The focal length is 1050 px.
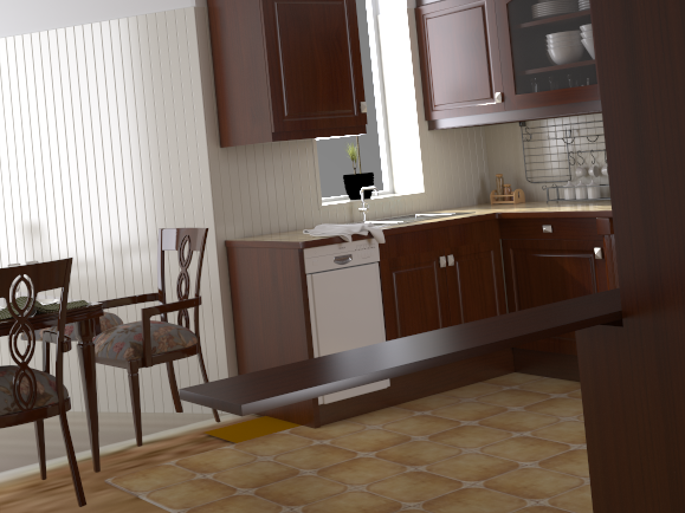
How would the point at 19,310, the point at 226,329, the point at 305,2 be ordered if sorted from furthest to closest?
1. the point at 226,329
2. the point at 305,2
3. the point at 19,310

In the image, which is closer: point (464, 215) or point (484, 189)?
point (464, 215)

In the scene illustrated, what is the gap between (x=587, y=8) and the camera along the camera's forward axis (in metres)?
4.88

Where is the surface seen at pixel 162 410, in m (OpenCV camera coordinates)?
(-0.88, 0.75, 5.17)

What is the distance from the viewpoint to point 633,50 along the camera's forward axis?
6.96 ft

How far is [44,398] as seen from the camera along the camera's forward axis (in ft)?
10.2

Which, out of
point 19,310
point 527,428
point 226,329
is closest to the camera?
point 19,310

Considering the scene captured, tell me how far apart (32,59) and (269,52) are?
55.1 inches

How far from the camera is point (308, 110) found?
4732mm

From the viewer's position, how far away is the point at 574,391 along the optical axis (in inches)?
195

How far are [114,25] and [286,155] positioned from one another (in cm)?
108

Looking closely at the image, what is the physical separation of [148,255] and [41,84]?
105cm

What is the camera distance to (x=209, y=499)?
12.4 feet

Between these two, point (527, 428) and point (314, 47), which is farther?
point (314, 47)

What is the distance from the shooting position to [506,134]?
5.97 metres

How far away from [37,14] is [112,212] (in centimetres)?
110

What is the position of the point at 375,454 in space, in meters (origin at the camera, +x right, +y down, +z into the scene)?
(0.12, 0.76, 4.18)

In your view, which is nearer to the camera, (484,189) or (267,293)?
(267,293)

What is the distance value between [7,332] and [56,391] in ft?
0.78

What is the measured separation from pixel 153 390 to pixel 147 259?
646 millimetres

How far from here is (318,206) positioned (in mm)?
5347

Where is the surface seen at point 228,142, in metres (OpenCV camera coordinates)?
(-0.54, -0.54, 4.91)

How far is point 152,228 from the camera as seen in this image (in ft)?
16.6
